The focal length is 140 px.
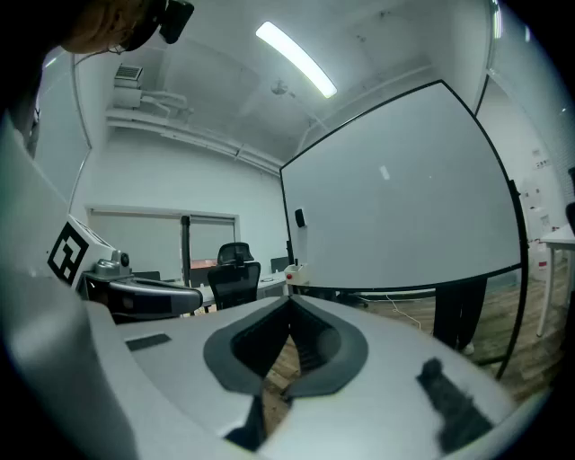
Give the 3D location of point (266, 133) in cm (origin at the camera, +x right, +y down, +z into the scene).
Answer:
(-48.6, -198.1, 243.5)

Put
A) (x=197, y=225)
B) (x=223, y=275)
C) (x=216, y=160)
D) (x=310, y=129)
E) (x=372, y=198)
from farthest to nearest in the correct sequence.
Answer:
(x=310, y=129)
(x=216, y=160)
(x=197, y=225)
(x=223, y=275)
(x=372, y=198)

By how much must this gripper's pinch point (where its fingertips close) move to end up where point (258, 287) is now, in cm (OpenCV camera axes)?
(-33.4, 57.7, 126.8)

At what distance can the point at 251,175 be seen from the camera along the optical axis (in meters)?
2.478

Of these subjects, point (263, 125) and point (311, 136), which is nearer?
point (263, 125)

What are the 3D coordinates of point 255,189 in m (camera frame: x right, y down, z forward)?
(-0.662, -0.779, 2.514)

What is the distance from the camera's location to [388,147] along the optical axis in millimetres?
482

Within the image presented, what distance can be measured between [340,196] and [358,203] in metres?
0.104

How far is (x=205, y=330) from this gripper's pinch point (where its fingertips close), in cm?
6.8

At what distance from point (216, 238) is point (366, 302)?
2.657 metres

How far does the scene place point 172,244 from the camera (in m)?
1.494

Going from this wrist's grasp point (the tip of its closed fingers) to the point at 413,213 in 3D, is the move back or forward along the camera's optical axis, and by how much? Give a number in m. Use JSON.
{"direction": "forward", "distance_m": 0.321}

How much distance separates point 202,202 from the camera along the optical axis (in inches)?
70.11

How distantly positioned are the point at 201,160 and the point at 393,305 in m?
3.731

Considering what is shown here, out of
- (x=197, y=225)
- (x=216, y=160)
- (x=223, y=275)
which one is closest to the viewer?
(x=223, y=275)

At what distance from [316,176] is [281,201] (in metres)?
2.248

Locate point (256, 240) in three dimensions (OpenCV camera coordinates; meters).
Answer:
(-0.589, 0.191, 2.343)

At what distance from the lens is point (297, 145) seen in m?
2.948

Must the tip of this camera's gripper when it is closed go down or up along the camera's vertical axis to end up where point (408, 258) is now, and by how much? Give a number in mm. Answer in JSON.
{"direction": "down", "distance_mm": 63}

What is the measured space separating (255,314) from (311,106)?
2.991 meters

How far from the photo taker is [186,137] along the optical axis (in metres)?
1.406

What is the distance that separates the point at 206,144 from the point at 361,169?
84.79 inches

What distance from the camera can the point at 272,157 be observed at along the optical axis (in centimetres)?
239.3

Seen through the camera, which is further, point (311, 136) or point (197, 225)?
point (311, 136)

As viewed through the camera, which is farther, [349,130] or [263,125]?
[263,125]

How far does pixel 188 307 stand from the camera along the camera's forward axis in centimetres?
12.0

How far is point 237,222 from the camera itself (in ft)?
7.067
